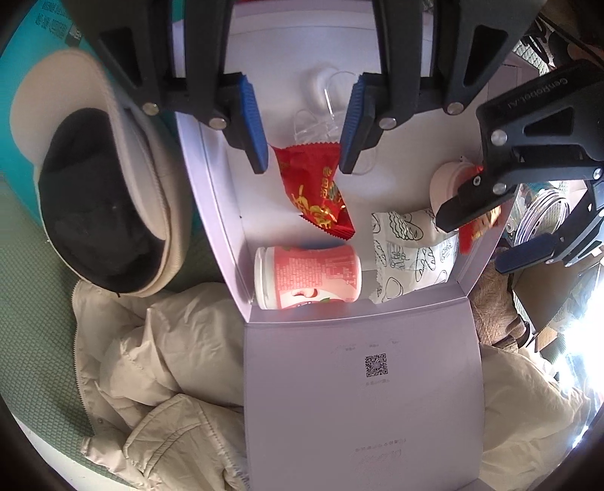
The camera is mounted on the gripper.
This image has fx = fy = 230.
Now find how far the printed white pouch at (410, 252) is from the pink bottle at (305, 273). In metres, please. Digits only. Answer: 0.081
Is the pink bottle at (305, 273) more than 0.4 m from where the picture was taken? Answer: nope
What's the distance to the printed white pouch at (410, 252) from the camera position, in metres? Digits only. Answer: 0.160
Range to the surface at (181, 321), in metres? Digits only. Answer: 0.186
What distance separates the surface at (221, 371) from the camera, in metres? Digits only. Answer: 0.172
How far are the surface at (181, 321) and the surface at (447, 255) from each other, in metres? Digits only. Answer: 0.246
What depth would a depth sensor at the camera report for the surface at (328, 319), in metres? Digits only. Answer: 0.189
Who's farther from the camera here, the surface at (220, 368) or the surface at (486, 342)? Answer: surface at (486, 342)
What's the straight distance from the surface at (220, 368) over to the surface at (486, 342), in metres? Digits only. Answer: 0.313
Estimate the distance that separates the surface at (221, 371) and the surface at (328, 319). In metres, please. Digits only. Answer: 0.110
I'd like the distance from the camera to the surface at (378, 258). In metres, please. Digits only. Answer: 0.187
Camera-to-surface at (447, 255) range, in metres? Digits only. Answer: 0.167
